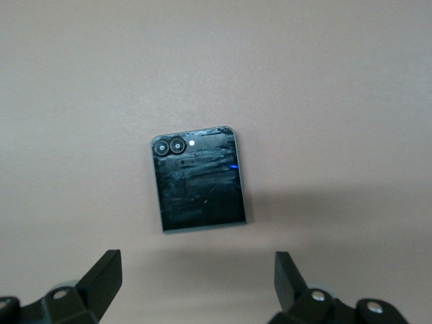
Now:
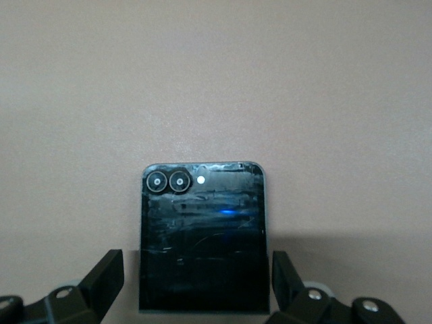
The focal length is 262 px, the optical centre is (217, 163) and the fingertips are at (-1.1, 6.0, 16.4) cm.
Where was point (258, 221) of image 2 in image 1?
[233, 165]
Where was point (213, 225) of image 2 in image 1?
[204, 172]
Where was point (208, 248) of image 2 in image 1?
[202, 188]
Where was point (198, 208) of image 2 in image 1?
[192, 162]
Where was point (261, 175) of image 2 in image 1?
[232, 135]
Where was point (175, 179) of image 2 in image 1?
[174, 144]
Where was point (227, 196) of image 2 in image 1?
[211, 151]
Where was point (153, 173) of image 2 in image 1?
[158, 142]
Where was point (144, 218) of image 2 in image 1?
[157, 173]
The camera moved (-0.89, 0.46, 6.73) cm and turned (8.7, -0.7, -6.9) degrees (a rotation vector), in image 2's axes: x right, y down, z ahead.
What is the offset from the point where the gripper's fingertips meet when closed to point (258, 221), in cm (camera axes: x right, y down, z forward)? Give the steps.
In image 1: (233, 165)
Lens distortion: small
Without the rotation = (233, 165) rotated by (-8.7, 0.7, 6.9) degrees = (234, 207)
Shift in x = 234 - 258 = -24 px
Pixels from centre = 234 - 217 = 17 px
Depth = (focal length * move right - pixels from centre * move ahead) / shift = (262 * (-0.89) - 17 * 6.73) / (-24) = (-233.18 - 114.41) / (-24) = -347.59 / (-24) = 14.5 cm
Right of the camera = (x - centre x) * depth / focal length = (258 - 217) * 14.5 / 262 = 2.3 cm
Down from the camera = (y - centre y) * depth / focal length = (221 - 163) * 14.5 / 262 = 3.2 cm
Offset = (right, down, depth) - fingertips = (2.3, 3.2, 14.5) - (-1.1, 6.0, 16.4) = (3.4, -2.8, -1.9) cm
If I closed now, would that point be between the fingertips? no
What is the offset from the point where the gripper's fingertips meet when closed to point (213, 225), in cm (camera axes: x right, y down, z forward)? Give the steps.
In image 1: (204, 172)
Lens distortion: small
Without the rotation = (204, 172) rotated by (-8.7, 0.7, 6.9) degrees = (204, 211)
Shift in y = 211 - 225 = -14 px
Pixels from centre = 211 - 163 = 48 px
Depth = (focal length * move down - pixels from centre * move ahead) / shift = (262 * 0.46 - 48 * 6.73) / (-14) = (120.52 - 323.04) / (-14) = -202.52 / (-14) = 14.5 cm
Right of the camera = (x - centre x) * depth / focal length = (213 - 217) * 14.5 / 262 = -0.2 cm
Down from the camera = (y - centre y) * depth / focal length = (225 - 163) * 14.5 / 262 = 3.4 cm
Offset = (right, down, depth) - fingertips = (-0.2, 3.4, 14.5) - (-1.1, 6.0, 16.4) = (0.9, -2.6, -1.9) cm
If I closed now, would that point be between the fingertips? no
